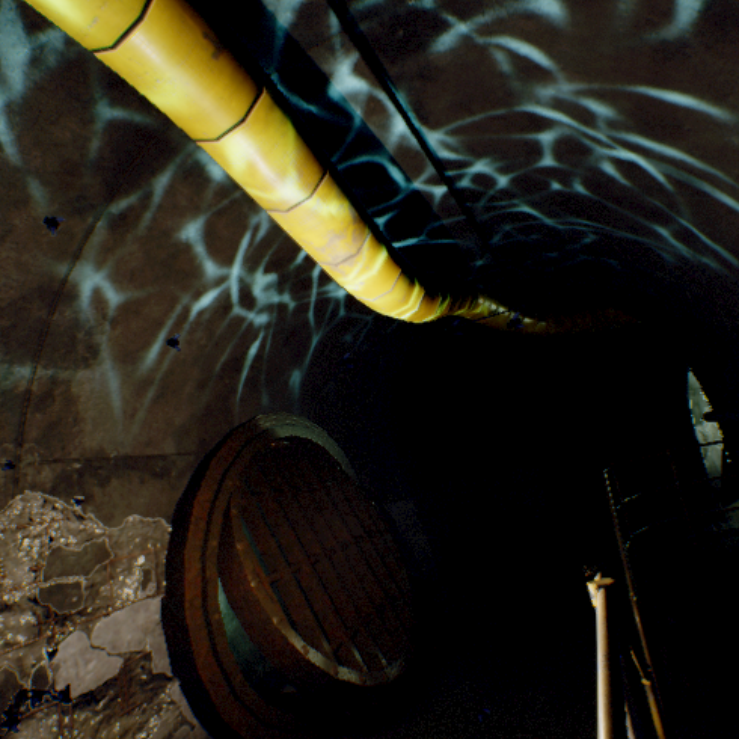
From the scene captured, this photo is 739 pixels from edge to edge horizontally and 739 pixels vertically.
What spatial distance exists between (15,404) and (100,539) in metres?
1.05

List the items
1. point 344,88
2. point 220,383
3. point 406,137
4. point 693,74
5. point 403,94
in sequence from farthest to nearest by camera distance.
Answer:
1. point 220,383
2. point 406,137
3. point 403,94
4. point 344,88
5. point 693,74

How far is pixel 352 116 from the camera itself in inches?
111

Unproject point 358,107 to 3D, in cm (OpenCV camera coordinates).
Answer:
(-6, -146, 276)

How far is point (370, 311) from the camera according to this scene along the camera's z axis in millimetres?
5692

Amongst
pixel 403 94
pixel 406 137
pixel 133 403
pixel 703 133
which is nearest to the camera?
pixel 703 133

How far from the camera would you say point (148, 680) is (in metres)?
3.42

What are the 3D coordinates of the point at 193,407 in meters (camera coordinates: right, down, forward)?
(-1.46, 0.33, 4.15)

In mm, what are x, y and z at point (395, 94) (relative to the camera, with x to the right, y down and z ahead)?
(161, -1598, 2854)

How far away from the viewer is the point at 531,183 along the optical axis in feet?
12.1

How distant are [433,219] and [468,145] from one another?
844mm

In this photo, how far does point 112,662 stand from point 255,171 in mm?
3222

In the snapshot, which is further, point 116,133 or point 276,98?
point 116,133

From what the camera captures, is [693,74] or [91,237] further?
[91,237]

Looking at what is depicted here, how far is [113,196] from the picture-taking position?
9.48 feet

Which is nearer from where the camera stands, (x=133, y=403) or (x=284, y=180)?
(x=284, y=180)

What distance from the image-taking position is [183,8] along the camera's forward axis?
1.76 metres

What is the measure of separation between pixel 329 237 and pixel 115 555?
2.65 m

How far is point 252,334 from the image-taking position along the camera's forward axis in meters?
4.46

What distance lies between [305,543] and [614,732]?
13.9 feet

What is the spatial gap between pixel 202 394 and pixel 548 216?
11.1 ft

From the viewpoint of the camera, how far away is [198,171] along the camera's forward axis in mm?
3060

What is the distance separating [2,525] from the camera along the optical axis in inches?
114
